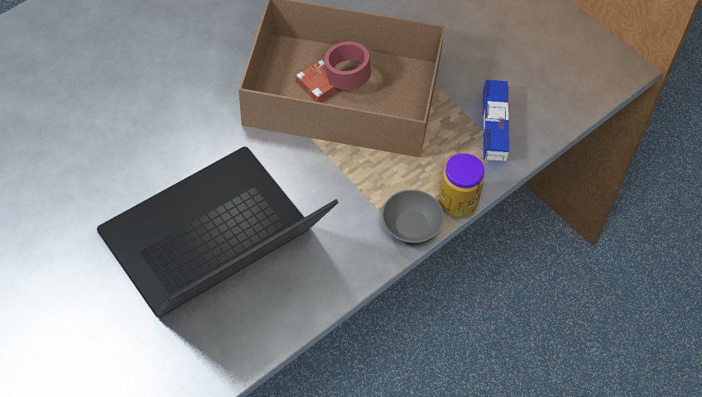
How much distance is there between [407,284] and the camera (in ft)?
9.79

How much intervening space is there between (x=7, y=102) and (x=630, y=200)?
173.0cm

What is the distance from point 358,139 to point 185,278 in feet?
1.52

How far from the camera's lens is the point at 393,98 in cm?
237.6

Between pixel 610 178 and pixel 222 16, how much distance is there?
3.488ft

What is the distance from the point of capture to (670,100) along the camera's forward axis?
3.35 m

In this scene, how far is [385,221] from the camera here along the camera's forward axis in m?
2.18

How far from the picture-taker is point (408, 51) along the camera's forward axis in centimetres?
242.2

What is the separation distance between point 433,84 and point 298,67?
32.9 centimetres

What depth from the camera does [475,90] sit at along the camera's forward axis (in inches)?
94.49

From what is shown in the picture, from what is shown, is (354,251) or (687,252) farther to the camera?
(687,252)

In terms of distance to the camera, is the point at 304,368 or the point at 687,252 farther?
the point at 687,252

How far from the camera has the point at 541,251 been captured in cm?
305.2

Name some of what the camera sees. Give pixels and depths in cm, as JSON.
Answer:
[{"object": "jar", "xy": [461, 185], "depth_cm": 212.8}]

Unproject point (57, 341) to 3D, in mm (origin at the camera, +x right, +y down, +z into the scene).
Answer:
(-541, 263, 2050)

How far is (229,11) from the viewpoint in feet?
8.20

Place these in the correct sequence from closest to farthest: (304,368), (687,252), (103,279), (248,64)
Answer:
(103,279), (248,64), (304,368), (687,252)

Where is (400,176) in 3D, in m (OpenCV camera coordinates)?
(0.101, -0.045, 2.272)
